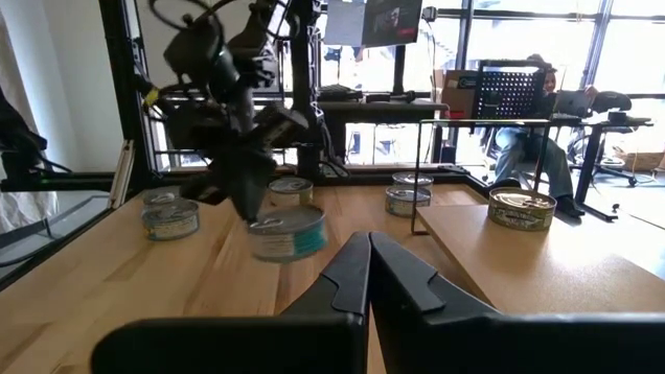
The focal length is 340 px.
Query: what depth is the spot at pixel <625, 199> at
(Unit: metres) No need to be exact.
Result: 3.24
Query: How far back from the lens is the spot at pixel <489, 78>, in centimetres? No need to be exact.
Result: 225
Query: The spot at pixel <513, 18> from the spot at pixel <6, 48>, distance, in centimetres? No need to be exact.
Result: 417
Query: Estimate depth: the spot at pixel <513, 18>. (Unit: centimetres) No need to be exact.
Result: 334
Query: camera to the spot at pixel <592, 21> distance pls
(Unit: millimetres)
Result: 3335
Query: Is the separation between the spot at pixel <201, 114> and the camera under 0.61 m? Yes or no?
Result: yes
